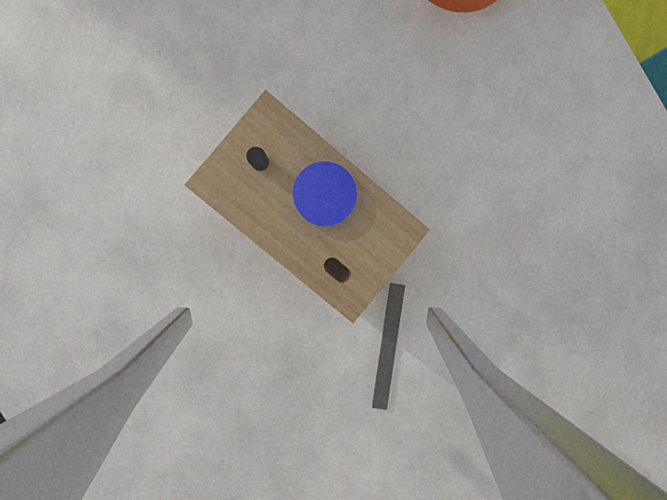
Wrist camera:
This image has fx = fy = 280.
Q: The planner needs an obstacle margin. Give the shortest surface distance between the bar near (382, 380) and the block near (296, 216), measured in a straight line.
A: 1.5 centimetres.
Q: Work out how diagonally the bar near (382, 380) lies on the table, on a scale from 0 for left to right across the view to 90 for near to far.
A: 82°.
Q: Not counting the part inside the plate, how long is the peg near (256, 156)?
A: 1.0 centimetres.
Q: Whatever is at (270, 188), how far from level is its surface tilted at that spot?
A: 0°.
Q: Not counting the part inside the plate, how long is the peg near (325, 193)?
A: 0.6 centimetres.
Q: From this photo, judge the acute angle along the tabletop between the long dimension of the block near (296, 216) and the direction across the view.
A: 40°.
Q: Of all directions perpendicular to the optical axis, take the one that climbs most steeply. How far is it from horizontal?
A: 3°.
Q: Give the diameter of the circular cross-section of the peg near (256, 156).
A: 1.1 centimetres.
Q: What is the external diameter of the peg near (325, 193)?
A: 3.6 centimetres.
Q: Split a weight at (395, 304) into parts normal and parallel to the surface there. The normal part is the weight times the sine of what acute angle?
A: 90°.
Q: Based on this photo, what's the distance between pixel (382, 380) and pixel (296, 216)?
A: 14.4 centimetres.
